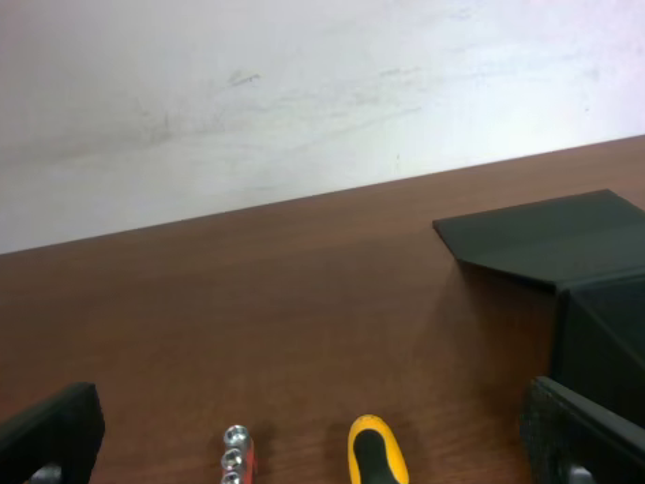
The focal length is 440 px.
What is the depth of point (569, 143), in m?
0.628
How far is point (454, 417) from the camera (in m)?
0.283
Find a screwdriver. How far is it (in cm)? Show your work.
Pixel: (377, 465)
Edges: (348, 452), (401, 452)
Span in the image = 401 - 348 = 53 px
Physical span ~ 2.9 cm
Depth = focal length * physical span / span in the image = 440 * 2.9 / 53 = 24.1 cm
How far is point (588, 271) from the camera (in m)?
0.273
